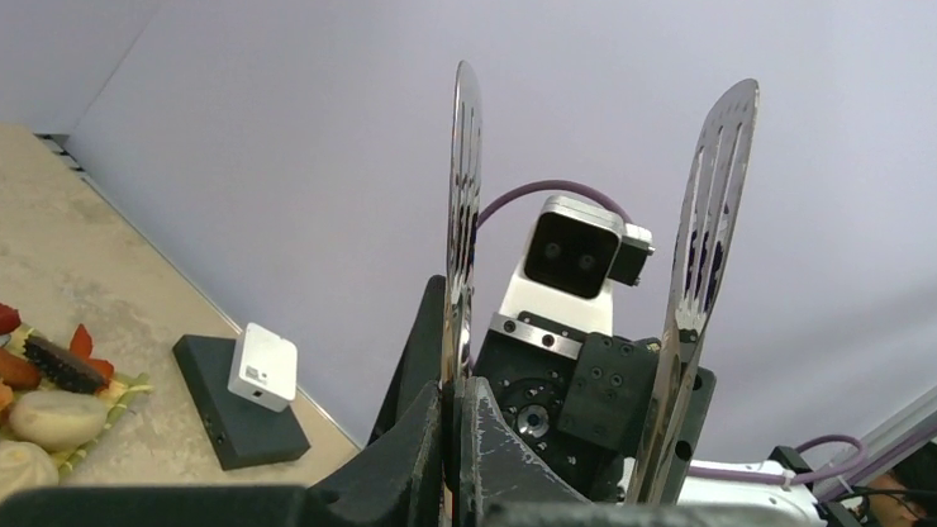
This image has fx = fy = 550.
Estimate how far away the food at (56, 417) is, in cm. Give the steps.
True span ≈ 4.5 cm
Endpoints: (50, 451), (62, 392)
Span in the image = sqrt((62 - 50)^2 + (451 - 392)^2) = 60 px
Distance from the camera = focal length * true span / span in the image = 550 * 4.5 / 60 = 41.2 cm
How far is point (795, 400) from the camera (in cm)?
67.4
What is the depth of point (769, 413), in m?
0.682
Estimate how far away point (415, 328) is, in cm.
22.9
